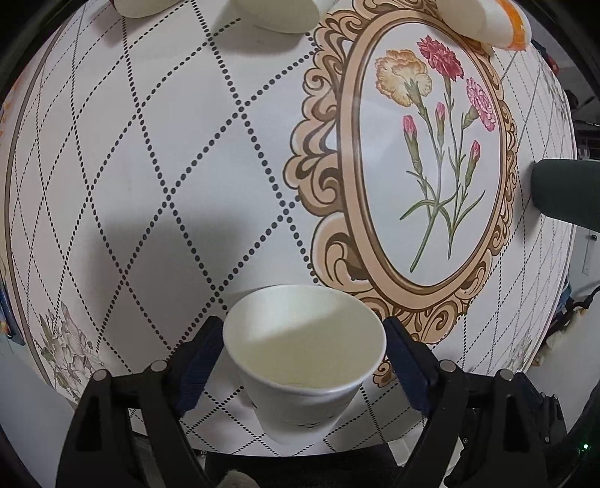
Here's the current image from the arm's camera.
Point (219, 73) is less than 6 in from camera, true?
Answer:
Yep.
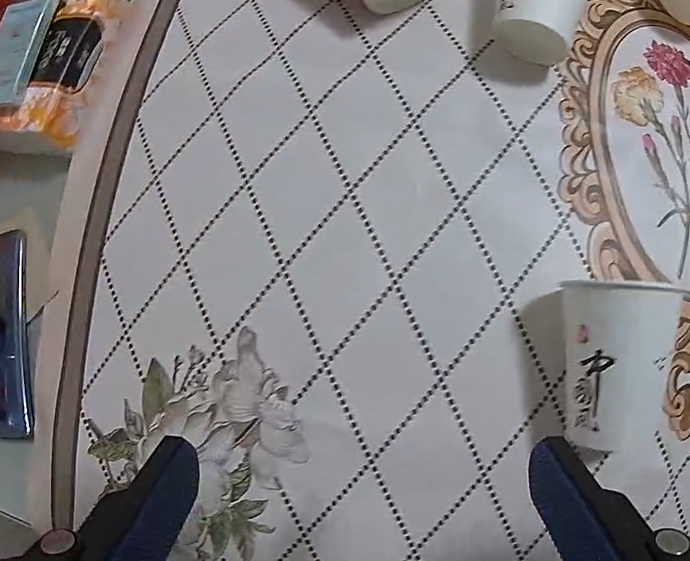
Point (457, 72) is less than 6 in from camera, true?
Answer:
Nope.
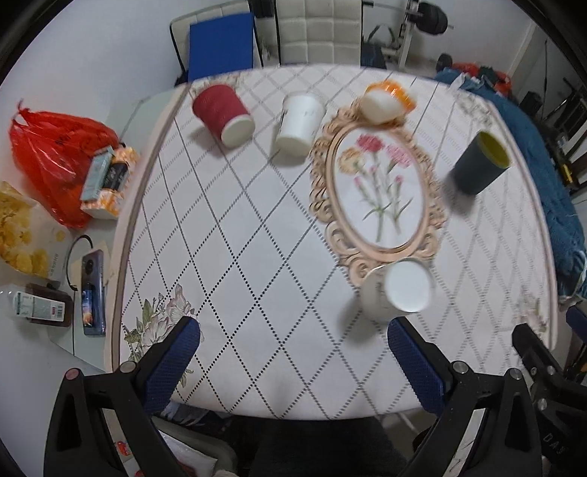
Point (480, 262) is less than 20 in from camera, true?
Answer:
Yep.
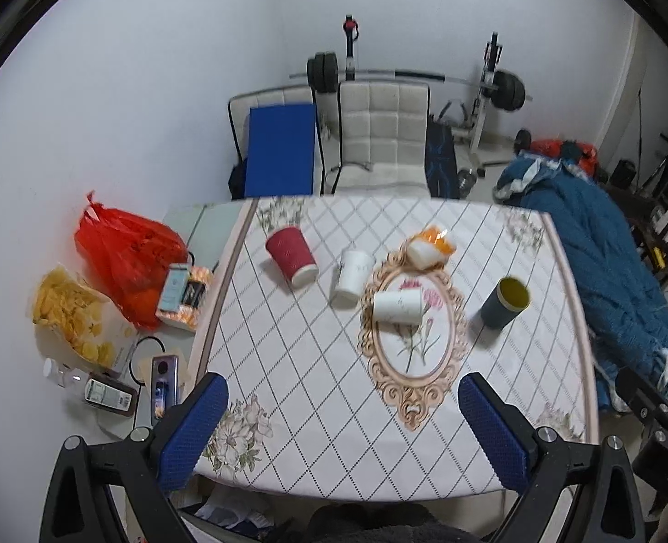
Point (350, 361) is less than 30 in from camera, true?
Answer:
Yep.
